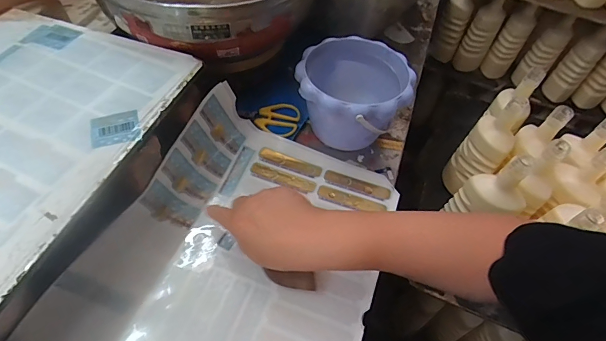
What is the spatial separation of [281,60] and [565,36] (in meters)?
0.824

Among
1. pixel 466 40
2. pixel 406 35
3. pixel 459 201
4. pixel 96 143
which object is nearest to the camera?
pixel 96 143

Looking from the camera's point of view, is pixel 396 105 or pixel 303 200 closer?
pixel 303 200

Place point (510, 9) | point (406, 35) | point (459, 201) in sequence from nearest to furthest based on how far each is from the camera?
point (459, 201) → point (406, 35) → point (510, 9)

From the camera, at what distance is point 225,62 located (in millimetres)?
519

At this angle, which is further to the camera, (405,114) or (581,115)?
(581,115)

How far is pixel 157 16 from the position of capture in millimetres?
447

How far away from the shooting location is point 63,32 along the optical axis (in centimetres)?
49.8

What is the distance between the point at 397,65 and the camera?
537 millimetres

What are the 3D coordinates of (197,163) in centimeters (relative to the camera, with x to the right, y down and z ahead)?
(-14.0, -1.0, 50.8)

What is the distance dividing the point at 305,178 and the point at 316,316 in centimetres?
18.9

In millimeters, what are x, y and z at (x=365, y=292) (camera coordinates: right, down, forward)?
(73, 144, 449)

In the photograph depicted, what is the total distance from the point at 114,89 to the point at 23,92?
101 mm

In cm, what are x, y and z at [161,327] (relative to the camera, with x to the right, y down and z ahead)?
(-15.0, 16.6, 40.3)

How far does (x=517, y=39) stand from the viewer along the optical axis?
1068mm

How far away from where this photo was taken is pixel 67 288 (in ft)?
1.341

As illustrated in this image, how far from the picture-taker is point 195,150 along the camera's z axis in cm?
49.1

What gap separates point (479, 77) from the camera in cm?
118.4

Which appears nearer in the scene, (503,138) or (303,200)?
(303,200)

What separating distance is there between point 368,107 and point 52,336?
0.428 meters

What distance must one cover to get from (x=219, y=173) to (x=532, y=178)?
0.532 meters

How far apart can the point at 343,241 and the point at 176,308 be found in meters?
0.201

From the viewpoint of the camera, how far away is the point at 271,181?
53.1cm
